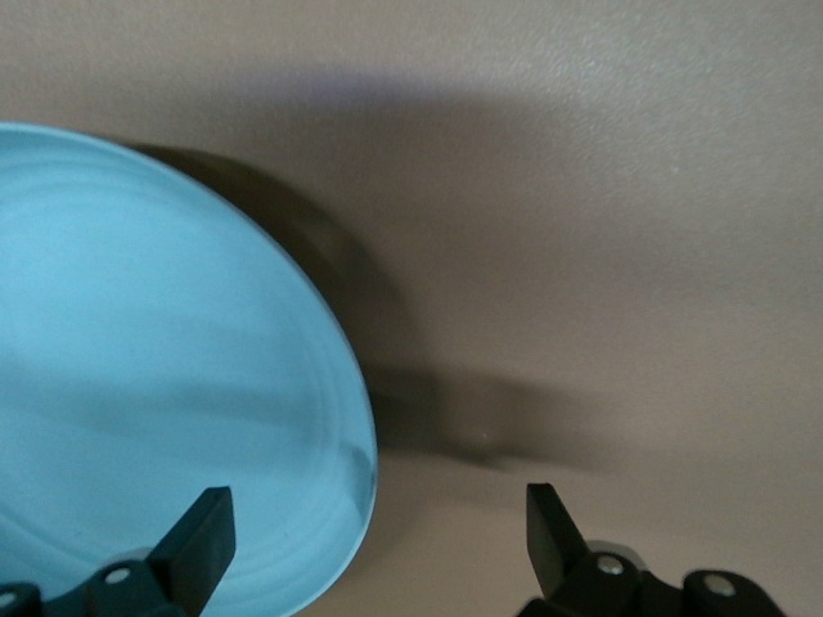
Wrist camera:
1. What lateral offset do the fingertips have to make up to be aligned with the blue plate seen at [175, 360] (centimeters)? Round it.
left by 8
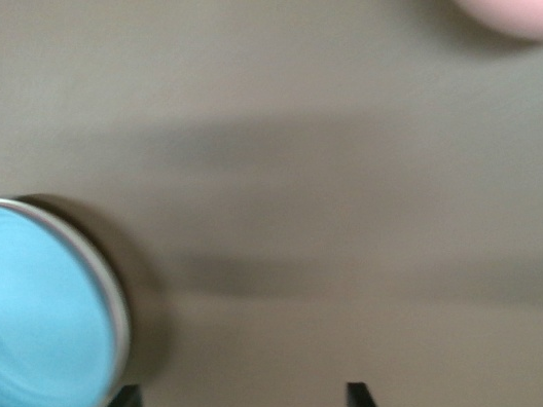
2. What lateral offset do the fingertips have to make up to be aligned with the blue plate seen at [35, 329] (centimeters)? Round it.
left by 19
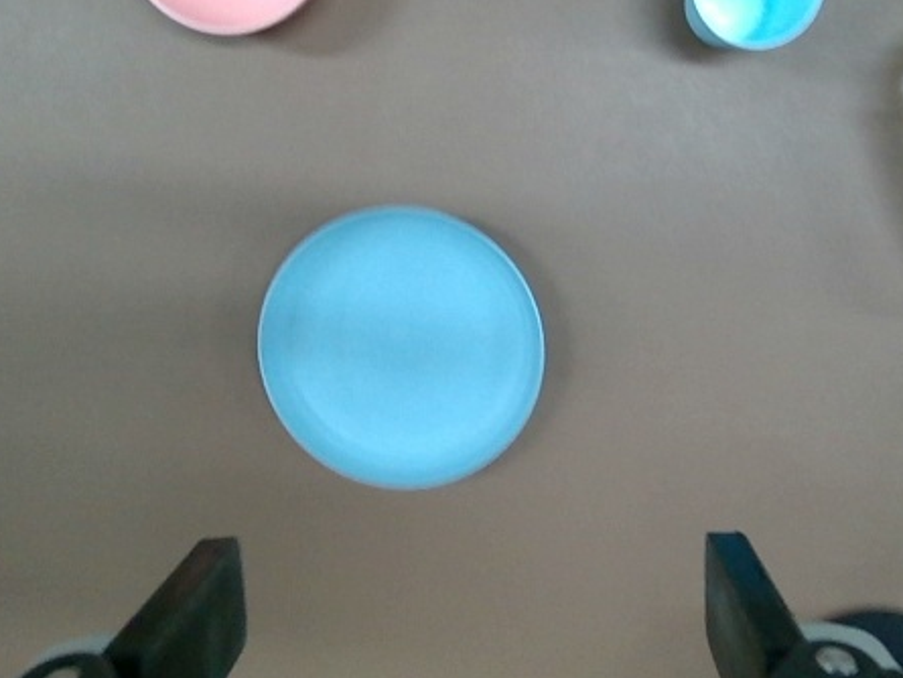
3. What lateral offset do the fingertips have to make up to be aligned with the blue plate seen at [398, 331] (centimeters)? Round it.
left by 8
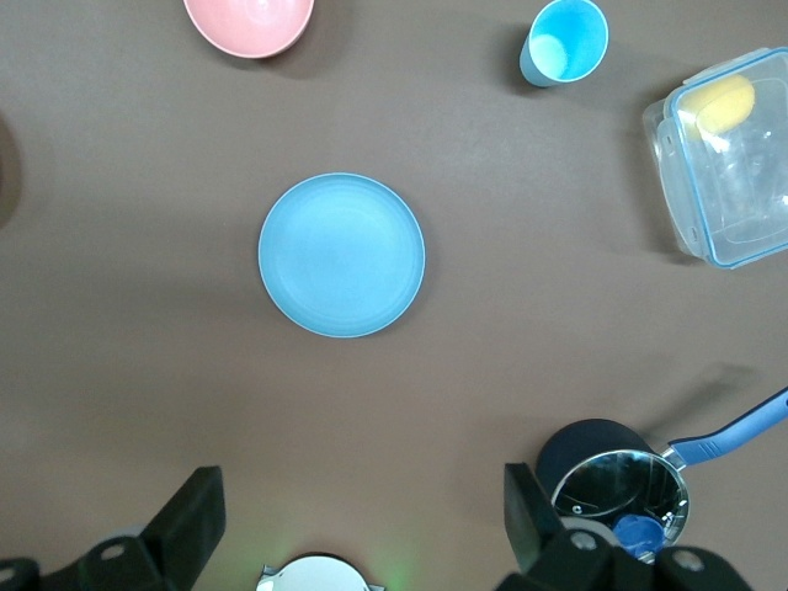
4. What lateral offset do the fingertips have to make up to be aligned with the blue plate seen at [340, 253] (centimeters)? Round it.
left by 5
